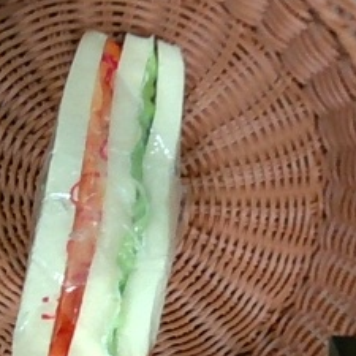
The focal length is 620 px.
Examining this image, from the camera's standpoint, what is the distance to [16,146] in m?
0.313

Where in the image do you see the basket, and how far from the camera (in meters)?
(328, 75), 0.273 meters

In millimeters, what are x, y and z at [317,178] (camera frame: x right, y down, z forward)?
(71, 0, 309)

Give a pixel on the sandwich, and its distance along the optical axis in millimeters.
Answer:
(100, 209), 232 millimeters

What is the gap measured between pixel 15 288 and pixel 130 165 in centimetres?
12.6

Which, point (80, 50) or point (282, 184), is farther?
point (282, 184)

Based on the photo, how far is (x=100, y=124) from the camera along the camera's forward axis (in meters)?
0.250

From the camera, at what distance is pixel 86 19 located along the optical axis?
0.970 ft

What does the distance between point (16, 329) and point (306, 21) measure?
169mm

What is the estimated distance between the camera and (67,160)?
24.3 cm

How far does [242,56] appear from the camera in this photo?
29.4cm

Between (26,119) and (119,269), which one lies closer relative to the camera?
(119,269)

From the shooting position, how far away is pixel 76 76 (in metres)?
0.262

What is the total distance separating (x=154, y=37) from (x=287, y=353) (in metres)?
0.174

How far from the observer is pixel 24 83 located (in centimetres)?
30.5

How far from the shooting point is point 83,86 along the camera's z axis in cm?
25.8

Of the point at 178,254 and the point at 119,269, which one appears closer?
the point at 119,269

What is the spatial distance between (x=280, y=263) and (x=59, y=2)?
0.171 meters

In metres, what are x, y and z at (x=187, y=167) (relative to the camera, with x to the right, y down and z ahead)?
(0.005, -0.006, 0.306)
